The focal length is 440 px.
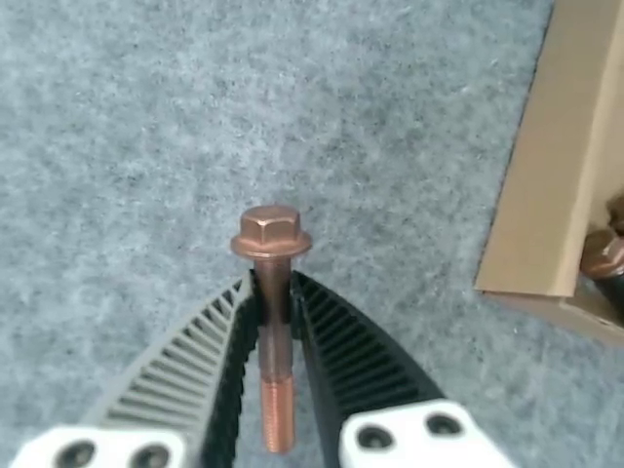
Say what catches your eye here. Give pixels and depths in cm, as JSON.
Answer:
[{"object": "copper bolt", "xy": [271, 239], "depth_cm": 11.5}]

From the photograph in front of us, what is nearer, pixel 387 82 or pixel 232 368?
pixel 232 368

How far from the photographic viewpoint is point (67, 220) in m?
0.14

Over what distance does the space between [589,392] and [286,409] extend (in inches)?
4.52

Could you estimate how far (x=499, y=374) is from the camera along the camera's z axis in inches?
6.17

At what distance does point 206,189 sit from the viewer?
0.15 metres

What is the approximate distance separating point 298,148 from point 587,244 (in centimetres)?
11.2

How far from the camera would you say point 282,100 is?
0.508ft

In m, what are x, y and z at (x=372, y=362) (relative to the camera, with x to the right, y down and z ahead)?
(0.013, 0.026, 0.090)

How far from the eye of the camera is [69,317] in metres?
0.14

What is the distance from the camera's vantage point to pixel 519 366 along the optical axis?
0.522 feet

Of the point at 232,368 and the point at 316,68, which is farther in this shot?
the point at 316,68

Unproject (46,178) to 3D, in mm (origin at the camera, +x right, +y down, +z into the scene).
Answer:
(-85, -19, 141)

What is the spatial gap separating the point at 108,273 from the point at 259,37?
0.315ft

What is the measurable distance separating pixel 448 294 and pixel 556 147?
0.201 ft

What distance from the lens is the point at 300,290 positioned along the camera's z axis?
0.12 meters

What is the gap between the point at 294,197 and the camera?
0.15m
